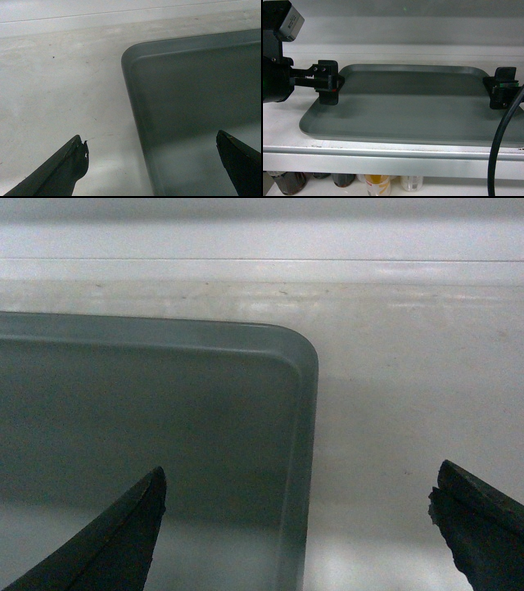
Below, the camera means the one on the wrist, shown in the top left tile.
### How far to the left or right of where the gripper is pointing is the tray at (196, 94)? (Unit: cm) Answer in a sentence.
Compared with the fingertips, the tray at (196, 94) sits off to the side by 6.2 cm right.

